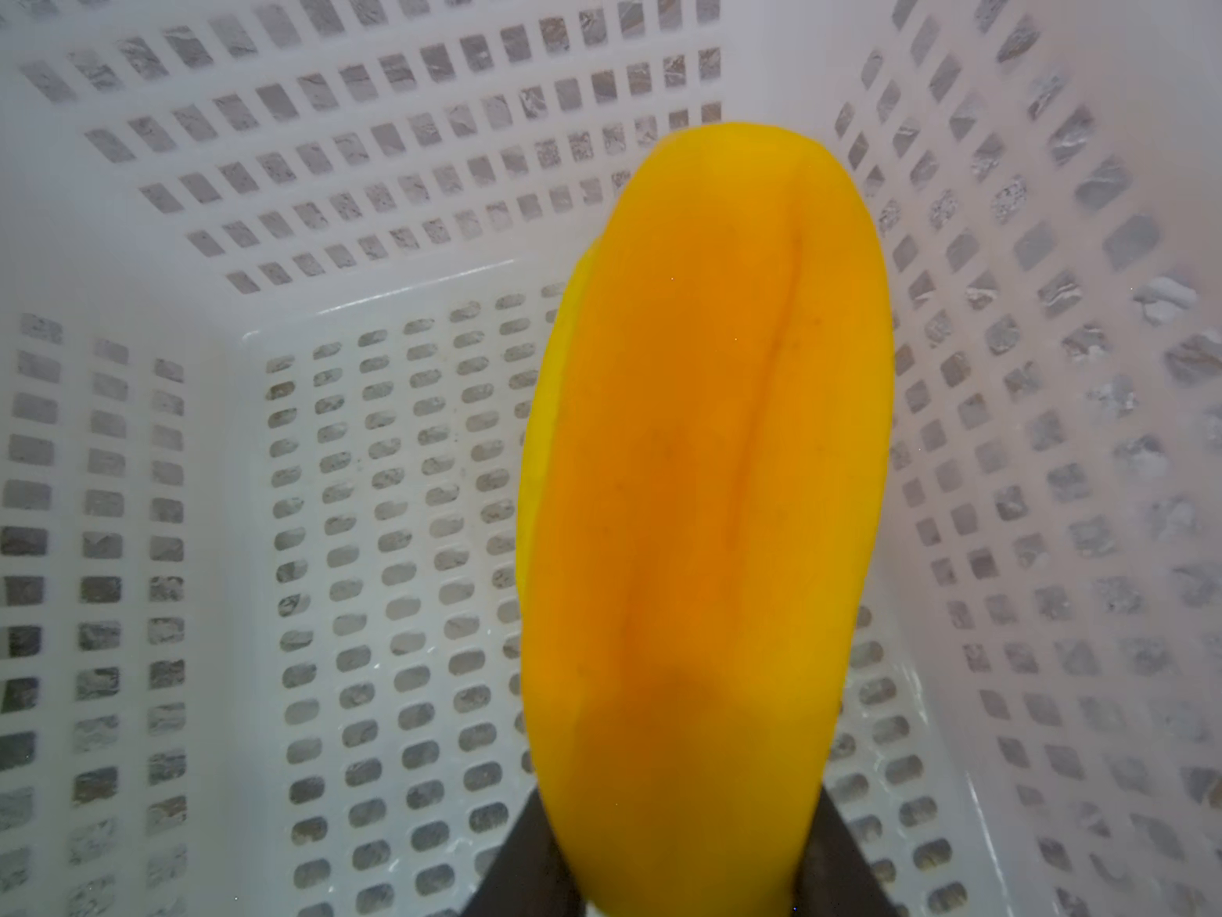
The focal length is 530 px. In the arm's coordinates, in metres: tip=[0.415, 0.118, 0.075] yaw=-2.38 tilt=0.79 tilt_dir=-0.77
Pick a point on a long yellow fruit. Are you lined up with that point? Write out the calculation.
Long yellow fruit: pixel (709, 432)
Going straight down, the gripper lands at: (681, 717)
Offset right in the picture ≈ 0.005 m
Offset up in the picture ≈ 0.041 m
Picture right, in the arm's axes = (cos(yaw), sin(yaw)) = (cos(-2.38), sin(-2.38)) = (-0.724, -0.690)
Picture up, in the arm's axes = (-sin(yaw), cos(yaw)) = (0.690, -0.724)
Move = offset right × picture right + offset up × picture up = 0.005 × (-0.724, -0.690) + 0.041 × (0.690, -0.724) = (0.025, -0.033) m
New position = tip + move = (0.415, 0.118) + (0.025, -0.033) = (0.440, 0.085) m
Length of the move = √(0.025² + (-0.033)²) = 0.041 m
Lined up (within 0.02 m)? 0.041 ≥ 0.02, so no
